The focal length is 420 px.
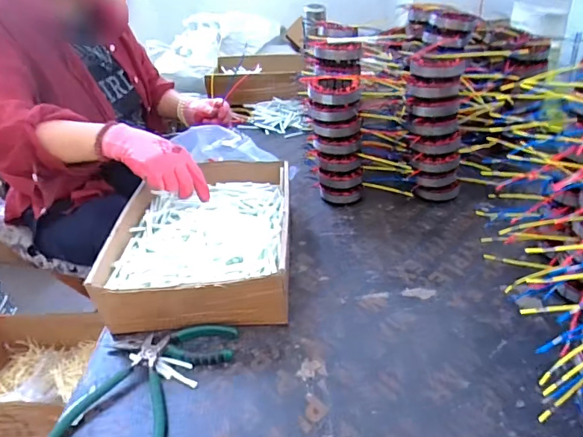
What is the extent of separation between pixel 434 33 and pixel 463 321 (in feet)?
1.855

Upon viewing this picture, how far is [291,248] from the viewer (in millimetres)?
692

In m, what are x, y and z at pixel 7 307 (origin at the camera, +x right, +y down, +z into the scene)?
(-0.780, 0.246, 1.229)

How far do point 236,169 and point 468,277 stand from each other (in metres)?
0.431

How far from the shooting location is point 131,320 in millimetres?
549

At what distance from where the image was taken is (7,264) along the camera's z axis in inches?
62.00

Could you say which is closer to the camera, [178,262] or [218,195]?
[178,262]

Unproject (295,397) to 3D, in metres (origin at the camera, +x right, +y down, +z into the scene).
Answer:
(0.005, 0.200, 0.474)

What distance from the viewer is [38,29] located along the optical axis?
0.782 m

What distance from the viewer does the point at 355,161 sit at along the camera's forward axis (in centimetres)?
75.3

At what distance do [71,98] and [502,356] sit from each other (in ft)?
2.826

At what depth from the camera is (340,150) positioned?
0.732m

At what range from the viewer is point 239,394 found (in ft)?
1.588

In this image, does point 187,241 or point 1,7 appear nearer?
point 187,241

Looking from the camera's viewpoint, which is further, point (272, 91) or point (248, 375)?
point (272, 91)

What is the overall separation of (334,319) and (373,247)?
0.167m

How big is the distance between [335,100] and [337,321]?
1.155 feet

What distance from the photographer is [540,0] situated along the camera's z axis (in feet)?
4.091

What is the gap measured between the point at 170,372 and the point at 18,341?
0.713 meters

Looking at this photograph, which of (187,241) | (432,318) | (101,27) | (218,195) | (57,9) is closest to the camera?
(432,318)

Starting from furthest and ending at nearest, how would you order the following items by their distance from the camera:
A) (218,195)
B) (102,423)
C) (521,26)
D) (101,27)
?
(521,26) > (101,27) > (218,195) > (102,423)

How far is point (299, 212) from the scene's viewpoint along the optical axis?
0.792m

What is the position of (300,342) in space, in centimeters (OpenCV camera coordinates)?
(1.2, 15.7, 53.5)
